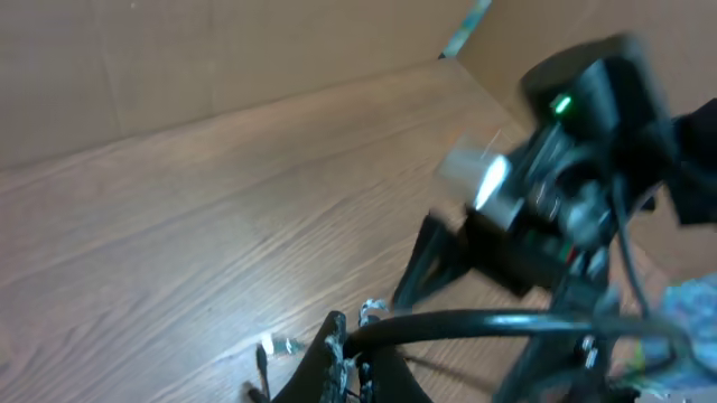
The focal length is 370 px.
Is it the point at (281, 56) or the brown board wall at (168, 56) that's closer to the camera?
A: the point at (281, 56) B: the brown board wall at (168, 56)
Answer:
B: the brown board wall at (168, 56)
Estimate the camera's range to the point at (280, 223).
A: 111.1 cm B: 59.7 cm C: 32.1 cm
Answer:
B: 59.7 cm
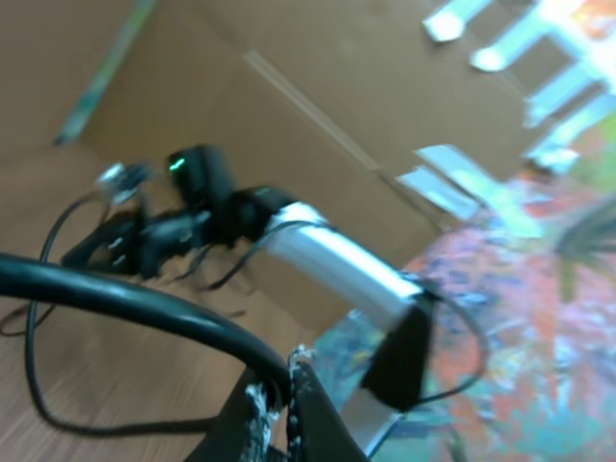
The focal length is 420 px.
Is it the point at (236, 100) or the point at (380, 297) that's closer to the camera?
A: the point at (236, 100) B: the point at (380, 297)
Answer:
B: the point at (380, 297)
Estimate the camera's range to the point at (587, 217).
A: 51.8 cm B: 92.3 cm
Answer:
B: 92.3 cm
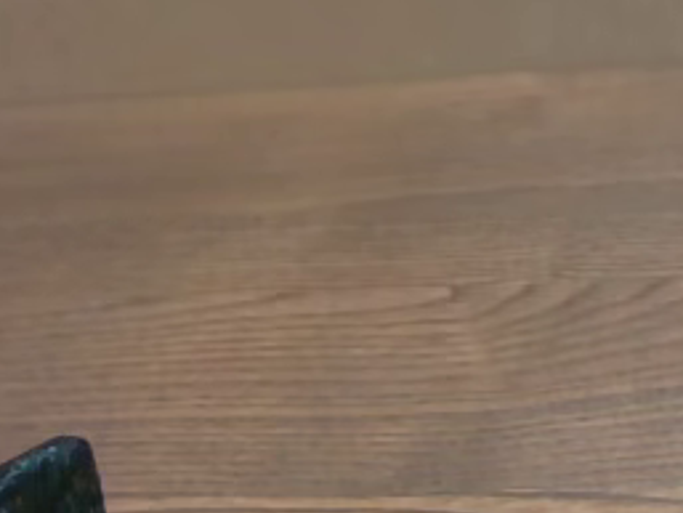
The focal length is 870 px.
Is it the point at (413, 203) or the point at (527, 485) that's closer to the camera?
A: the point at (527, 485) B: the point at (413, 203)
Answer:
A: the point at (527, 485)
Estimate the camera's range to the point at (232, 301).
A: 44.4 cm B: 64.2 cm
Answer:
A: 44.4 cm
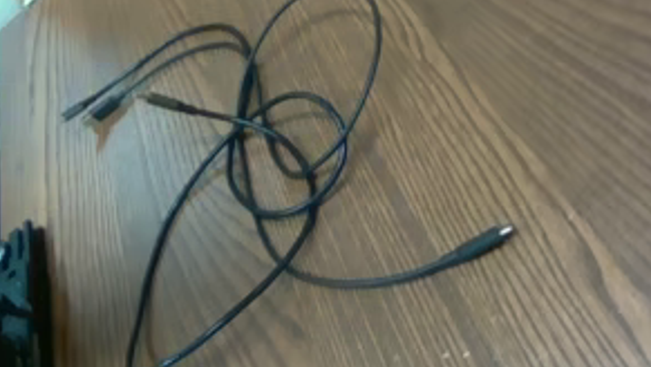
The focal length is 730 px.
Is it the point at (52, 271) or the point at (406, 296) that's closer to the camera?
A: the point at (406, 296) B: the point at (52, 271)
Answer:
A: the point at (406, 296)
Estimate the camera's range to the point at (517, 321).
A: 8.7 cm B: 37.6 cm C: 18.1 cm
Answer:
B: 37.6 cm
